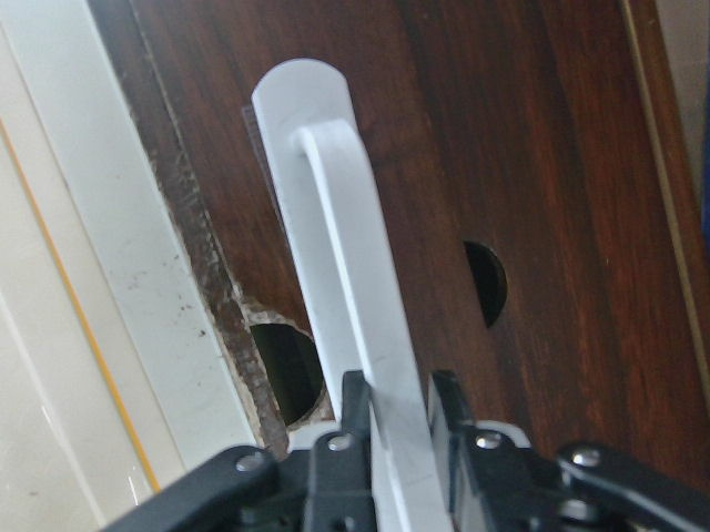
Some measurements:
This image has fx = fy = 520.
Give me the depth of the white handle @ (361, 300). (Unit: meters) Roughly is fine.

0.14 metres from the camera.

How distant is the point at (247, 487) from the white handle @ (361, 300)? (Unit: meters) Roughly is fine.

Approximately 0.05 metres.

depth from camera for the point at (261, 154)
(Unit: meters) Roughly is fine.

Approximately 0.18 metres.

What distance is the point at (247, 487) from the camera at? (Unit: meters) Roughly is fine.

Approximately 0.10 metres.

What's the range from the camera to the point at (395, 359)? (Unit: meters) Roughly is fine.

About 0.14 metres from the camera.

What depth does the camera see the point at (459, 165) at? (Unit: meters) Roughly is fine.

I'd estimate 0.20 metres.

